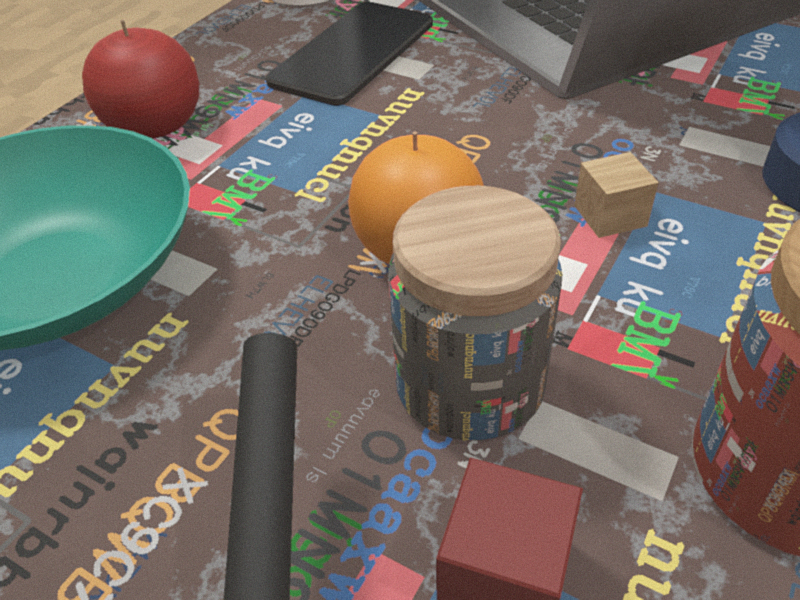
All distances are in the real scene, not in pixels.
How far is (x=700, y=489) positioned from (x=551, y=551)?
9.9 centimetres

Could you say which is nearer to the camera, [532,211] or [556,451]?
[532,211]

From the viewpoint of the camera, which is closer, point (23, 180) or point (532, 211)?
point (532, 211)

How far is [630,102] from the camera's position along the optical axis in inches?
21.32

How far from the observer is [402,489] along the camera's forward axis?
1.077ft

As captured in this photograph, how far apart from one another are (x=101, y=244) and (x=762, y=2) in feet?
1.687

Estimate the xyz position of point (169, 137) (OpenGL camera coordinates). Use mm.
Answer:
(-164, 115, -533)

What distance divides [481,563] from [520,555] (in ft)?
0.046

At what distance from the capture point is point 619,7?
1.605 feet

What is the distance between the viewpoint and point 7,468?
0.344m

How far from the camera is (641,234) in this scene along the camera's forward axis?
1.444 ft

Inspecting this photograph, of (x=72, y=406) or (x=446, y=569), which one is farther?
(x=72, y=406)

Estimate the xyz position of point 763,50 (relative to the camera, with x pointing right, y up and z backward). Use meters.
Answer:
(0.284, 0.195, -0.587)

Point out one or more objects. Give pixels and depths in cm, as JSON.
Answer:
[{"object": "cube", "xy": [615, 194], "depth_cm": 41.9}]

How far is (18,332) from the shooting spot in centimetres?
34.3

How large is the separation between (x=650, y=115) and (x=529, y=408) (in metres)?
0.288

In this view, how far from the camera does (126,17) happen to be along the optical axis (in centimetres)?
217.3

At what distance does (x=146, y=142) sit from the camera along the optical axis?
0.449m
